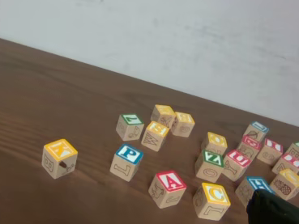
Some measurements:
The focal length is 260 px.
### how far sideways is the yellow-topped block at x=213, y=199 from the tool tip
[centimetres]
Looks like 11.0 cm right.

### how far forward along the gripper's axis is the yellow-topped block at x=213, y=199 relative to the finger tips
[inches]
6.2 in ahead.

